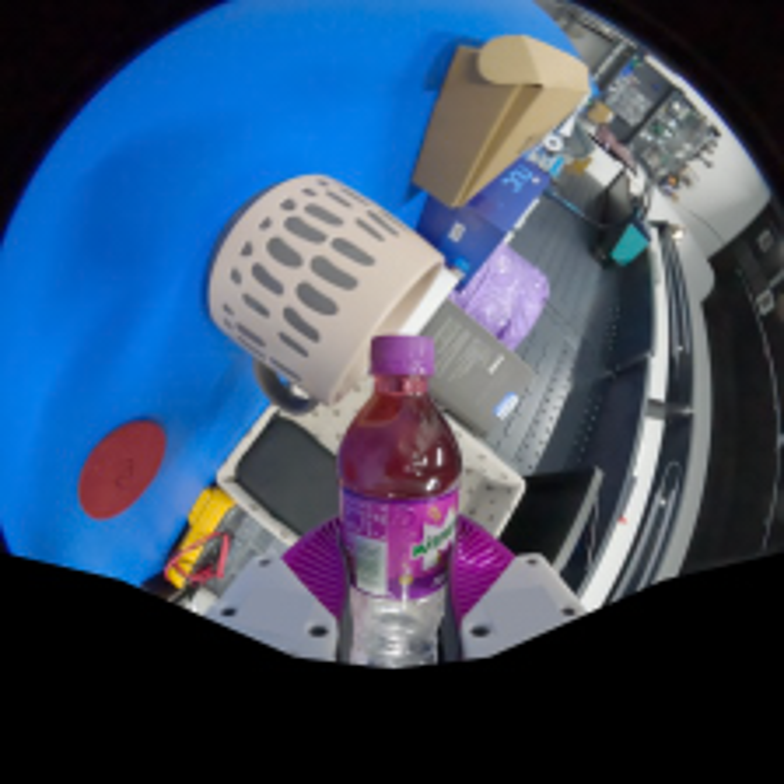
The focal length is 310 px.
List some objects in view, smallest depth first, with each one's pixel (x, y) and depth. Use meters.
- beige plastic basket: [309, 271]; 0.102 m
- yellow tool: [208, 509]; 0.292 m
- black case: [285, 467]; 0.342 m
- blue box: [463, 236]; 0.344 m
- dark gray box: [474, 376]; 0.455 m
- purple plastic bag: [509, 295]; 0.489 m

